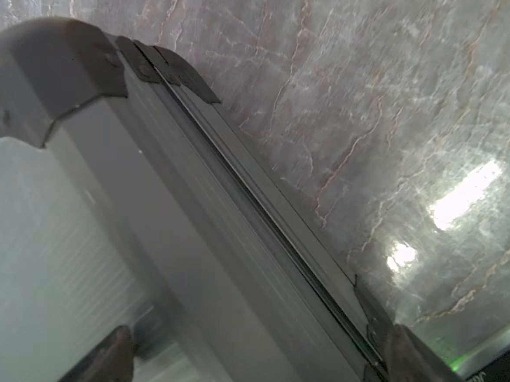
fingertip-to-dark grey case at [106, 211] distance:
6.3 centimetres
